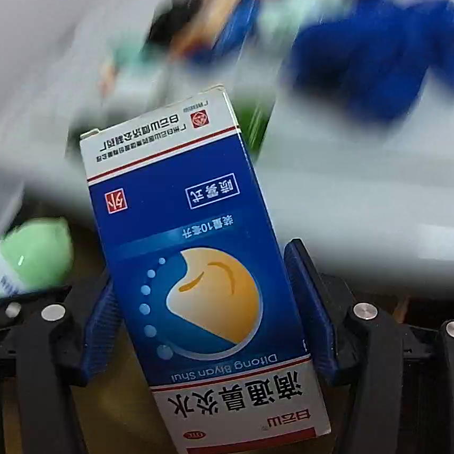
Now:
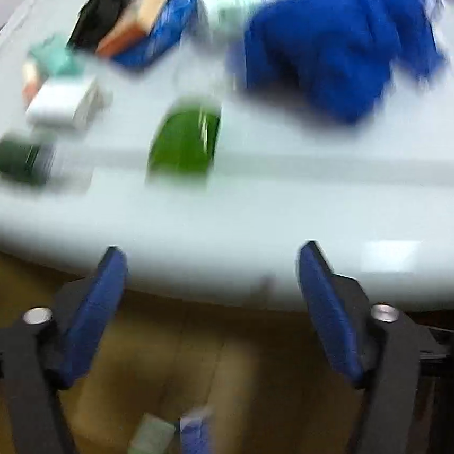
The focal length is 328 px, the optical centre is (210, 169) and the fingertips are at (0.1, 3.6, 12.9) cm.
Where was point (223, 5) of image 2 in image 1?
[282, 15]
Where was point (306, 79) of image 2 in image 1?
[346, 82]
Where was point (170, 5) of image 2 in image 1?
[235, 12]
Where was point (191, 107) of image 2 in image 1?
[248, 96]
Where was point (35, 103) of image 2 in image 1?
[111, 88]
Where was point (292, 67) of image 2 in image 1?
[336, 75]
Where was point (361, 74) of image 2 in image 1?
[393, 81]
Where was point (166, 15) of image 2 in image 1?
[232, 20]
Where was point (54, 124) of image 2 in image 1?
[128, 107]
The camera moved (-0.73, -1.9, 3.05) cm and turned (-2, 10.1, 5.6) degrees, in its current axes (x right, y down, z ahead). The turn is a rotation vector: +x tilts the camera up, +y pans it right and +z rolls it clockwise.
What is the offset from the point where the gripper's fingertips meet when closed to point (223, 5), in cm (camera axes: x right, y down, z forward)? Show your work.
Same point in image 1: (282, 15)
Lens distortion: too large to triangulate
Depth by eye ~ 22.1 cm
Right of the camera ~ 0.9 cm
Down from the camera ~ -12.2 cm
From the fingertips = (right, down, depth) - fingertips = (0.9, -12.2, 22.1) - (0.1, 3.6, 12.9) = (0.8, -15.8, 9.2) cm
Would closing now pinch that exact spot? no
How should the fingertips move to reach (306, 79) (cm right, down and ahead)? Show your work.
Same point in image 1: (346, 82)
Lens distortion: too large to triangulate
Depth by eye ~ 17.7 cm
Right of the camera ~ 5.5 cm
Down from the camera ~ -5.2 cm
From the fingertips = (right, down, depth) - fingertips = (5.5, -5.2, 17.7) - (0.1, 3.6, 12.9) = (5.4, -8.8, 4.8) cm
Would closing now pinch that exact spot? no
